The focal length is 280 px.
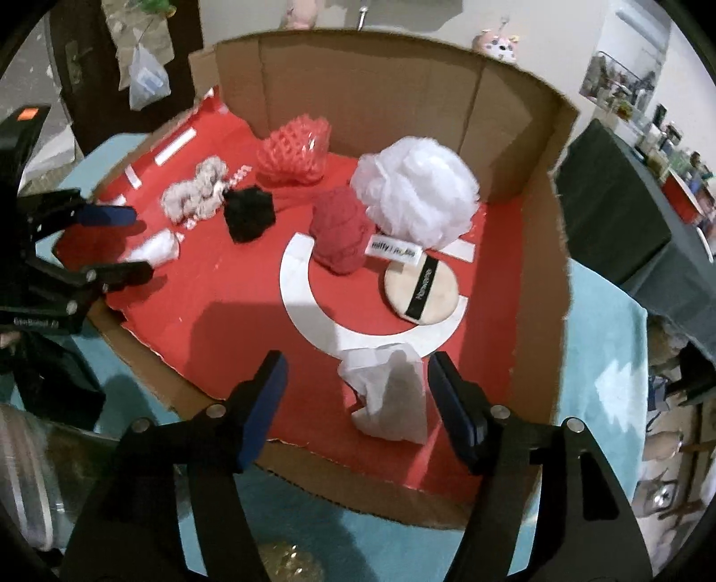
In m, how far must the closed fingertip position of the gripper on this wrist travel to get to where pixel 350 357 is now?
0.026

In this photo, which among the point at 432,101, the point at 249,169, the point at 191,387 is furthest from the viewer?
the point at 249,169

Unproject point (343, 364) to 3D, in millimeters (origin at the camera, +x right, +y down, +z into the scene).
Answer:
(-7, 44, 149)

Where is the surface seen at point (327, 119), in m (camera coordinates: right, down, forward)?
(-0.028, -0.164, 0.238)

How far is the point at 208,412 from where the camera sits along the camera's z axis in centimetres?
7.0

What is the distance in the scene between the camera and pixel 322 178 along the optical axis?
24.3 cm

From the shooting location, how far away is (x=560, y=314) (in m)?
0.102

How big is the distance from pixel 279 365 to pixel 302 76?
0.826ft

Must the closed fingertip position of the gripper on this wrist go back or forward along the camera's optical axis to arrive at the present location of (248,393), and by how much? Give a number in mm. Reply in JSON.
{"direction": "back", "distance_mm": 49}

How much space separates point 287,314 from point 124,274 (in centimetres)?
11.1

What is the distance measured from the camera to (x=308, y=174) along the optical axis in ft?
0.732

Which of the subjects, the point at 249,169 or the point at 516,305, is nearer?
the point at 516,305

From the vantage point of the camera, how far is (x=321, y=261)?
18.6 centimetres

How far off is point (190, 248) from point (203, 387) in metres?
0.118

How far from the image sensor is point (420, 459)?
129 millimetres

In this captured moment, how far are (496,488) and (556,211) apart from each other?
159mm

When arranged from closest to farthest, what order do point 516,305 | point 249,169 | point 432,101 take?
point 516,305
point 432,101
point 249,169

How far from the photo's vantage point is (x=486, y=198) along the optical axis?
23.6 cm

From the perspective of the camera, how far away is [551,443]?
0.199 ft

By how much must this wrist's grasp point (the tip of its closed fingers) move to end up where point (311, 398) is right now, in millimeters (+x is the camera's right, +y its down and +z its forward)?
(-26, 27, 16)

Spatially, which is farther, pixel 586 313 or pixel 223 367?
pixel 586 313

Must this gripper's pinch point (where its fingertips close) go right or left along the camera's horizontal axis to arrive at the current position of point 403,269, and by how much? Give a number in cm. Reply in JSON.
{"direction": "right", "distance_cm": 3.0}

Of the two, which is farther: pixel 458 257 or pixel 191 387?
pixel 458 257

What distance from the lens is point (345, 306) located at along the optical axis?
17.8 cm

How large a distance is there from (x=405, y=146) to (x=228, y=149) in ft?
0.666

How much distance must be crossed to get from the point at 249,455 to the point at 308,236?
0.165m

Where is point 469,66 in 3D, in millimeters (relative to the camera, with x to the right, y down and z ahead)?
(86, -166, 147)
